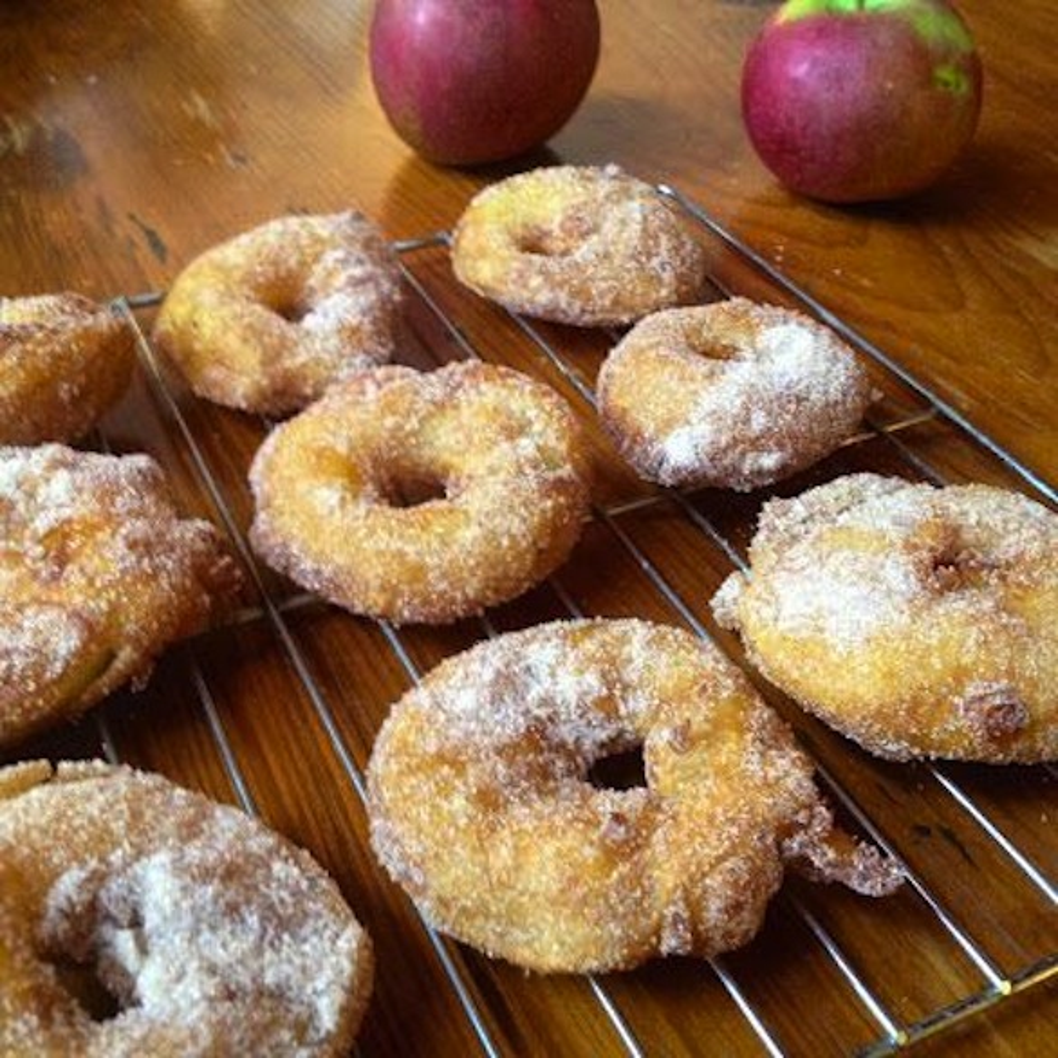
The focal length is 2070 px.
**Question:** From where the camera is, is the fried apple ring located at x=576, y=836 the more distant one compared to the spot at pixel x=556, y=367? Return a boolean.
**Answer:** false

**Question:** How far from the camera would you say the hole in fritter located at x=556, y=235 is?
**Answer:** ~52.6 cm

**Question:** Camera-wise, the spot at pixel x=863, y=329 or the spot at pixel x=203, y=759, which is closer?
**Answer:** the spot at pixel x=203, y=759

